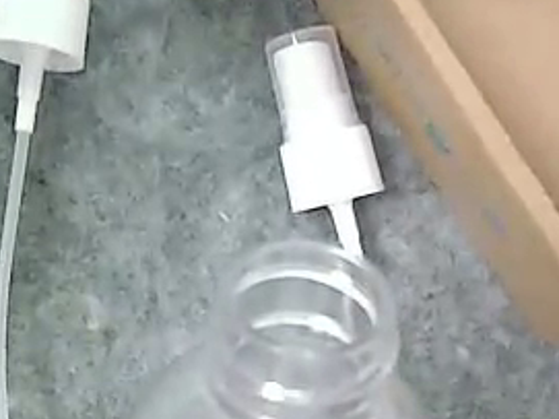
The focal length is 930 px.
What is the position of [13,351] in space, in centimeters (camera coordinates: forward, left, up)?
(23.0, 6.7, -3.6)

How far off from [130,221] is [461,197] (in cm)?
8.2

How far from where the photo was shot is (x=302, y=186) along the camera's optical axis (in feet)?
0.735

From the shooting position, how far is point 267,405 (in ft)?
0.386

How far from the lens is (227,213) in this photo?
0.779 feet

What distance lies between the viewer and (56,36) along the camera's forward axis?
0.717 feet

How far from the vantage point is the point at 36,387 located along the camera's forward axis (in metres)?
0.230

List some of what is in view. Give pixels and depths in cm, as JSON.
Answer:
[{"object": "cardboard box", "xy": [417, 89], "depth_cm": 20.8}]

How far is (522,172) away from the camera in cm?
18.9

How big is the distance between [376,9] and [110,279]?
92mm

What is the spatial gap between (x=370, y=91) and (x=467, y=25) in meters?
0.029

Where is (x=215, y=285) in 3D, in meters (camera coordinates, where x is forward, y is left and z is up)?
(0.236, 0.016, -0.019)

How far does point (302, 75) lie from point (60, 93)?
6.0 cm

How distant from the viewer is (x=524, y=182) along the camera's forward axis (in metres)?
0.188

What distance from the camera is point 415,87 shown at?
0.680 ft
